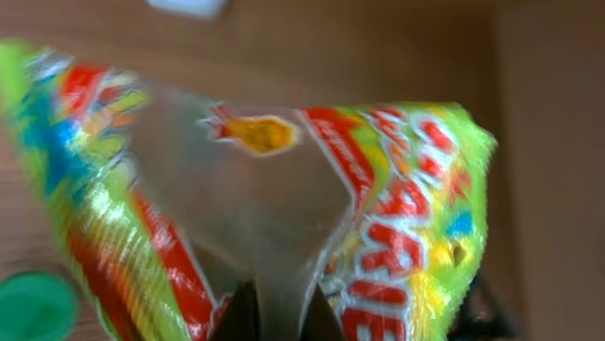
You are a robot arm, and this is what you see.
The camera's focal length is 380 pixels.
Point (573, 274) lies at roughly 75.8cm from the camera.
The distance from the camera to point (566, 95) is 78.5cm.
Point (64, 273) is at a depth of 35.7cm.
Comparing point (470, 316) and point (47, 244), the more distant object is point (470, 316).
In camera coordinates, point (114, 62) has a depth of 40.1cm.
The photo places point (494, 227) at a depth of 78.9cm.
